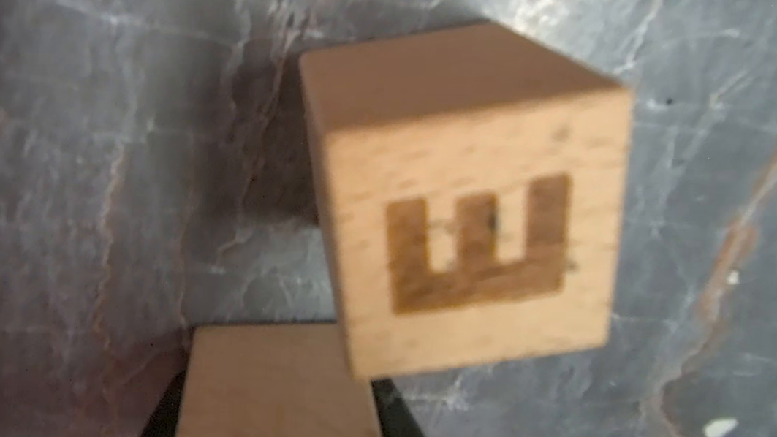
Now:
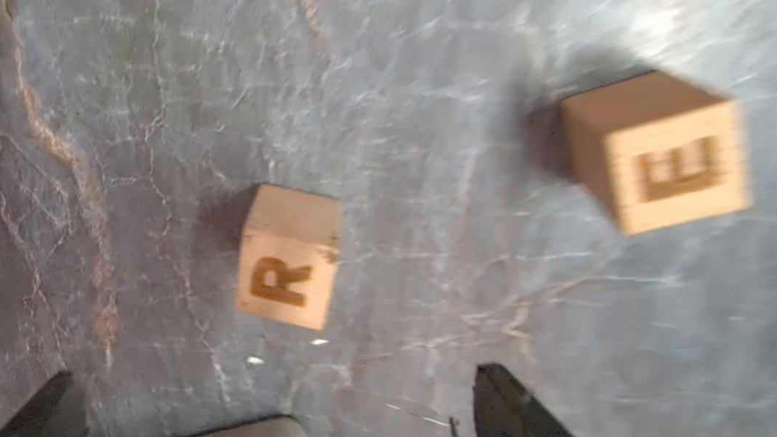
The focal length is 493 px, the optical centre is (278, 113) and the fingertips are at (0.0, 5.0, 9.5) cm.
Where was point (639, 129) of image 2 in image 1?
[406, 133]
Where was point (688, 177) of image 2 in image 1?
[497, 268]
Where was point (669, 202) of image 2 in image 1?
[450, 319]
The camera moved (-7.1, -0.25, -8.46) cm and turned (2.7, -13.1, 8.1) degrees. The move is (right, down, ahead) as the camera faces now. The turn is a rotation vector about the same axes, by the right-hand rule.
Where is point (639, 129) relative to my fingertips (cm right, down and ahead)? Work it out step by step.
Match in image 1: (406, 133)
Lens distortion: small
Corrected for the turn = (406, 133) rotated by (-2.7, 13.1, -8.1) degrees = (540, 131)
Shift in x = 540 - 639 = -99 px
Pixels from centre = 540 - 278 = 262 px
Depth = (focal length * move right - pixels from centre * move ahead) / shift = (493 * (-7.1) - 262 * (-8.46)) / (-99) = (-3500.3 - (-2216.52)) / (-99) = -1283.78 / (-99) = 13.0 cm
Right of the camera = (x - centre x) * depth / focal length = (639 - 278) * 13.0 / 493 = 9.5 cm
Down from the camera = (y - centre y) * depth / focal length = (129 - 113) * 13.0 / 493 = 0.4 cm
Offset = (right, down, depth) - fingertips = (9.5, 0.4, 13.0) - (0.0, 5.0, 9.5) = (9.5, -4.6, 3.5) cm
Would closing now pinch that exact spot? no
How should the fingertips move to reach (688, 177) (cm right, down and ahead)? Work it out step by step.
Match in image 1: (497, 268)
Lens distortion: small
Corrected for the turn = (497, 268) rotated by (-2.7, 13.1, -8.1) degrees = (682, 273)
Shift in y = 273 - 177 = 96 px
Pixels from centre = 273 - 113 = 160 px
Depth = (focal length * move down - pixels from centre * move ahead) / shift = (493 * (-0.25) - 160 * (-8.46)) / 96 = (-123.25 - (-1353.6)) / 96 = 1230.35 / 96 = 12.8 cm
Right of the camera = (x - centre x) * depth / focal length = (688 - 278) * 12.8 / 493 = 10.6 cm
Down from the camera = (y - centre y) * depth / focal length = (177 - 113) * 12.8 / 493 = 1.7 cm
Offset = (right, down, depth) - fingertips = (10.6, 1.7, 12.8) - (0.0, 5.0, 9.5) = (10.6, -3.3, 3.3) cm
Would closing now pinch that exact spot? no
